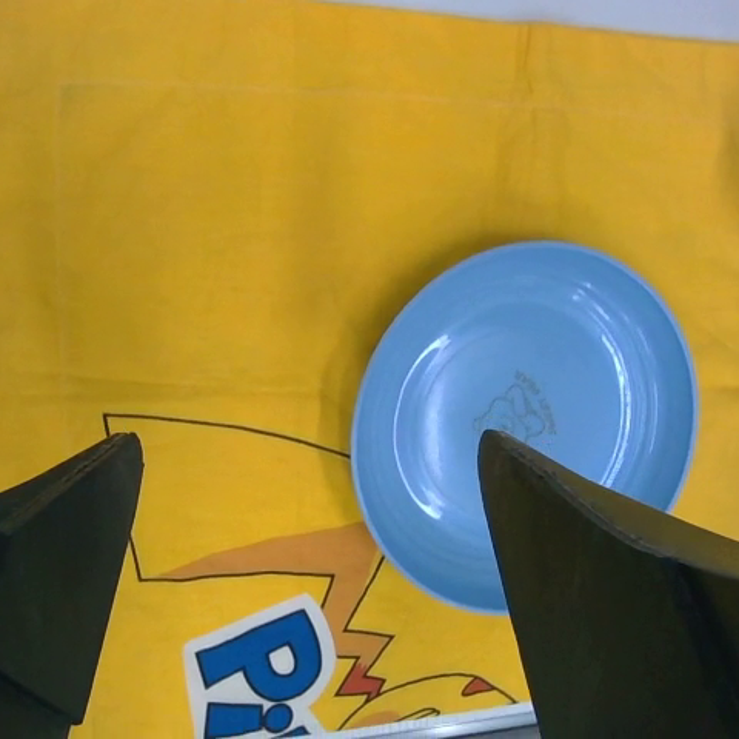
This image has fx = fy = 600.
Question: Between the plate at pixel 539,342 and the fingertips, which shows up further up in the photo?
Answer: the plate at pixel 539,342

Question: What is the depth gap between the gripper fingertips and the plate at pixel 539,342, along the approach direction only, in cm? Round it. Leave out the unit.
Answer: 14

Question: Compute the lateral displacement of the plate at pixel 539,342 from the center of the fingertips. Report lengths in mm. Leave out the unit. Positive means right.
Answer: +127

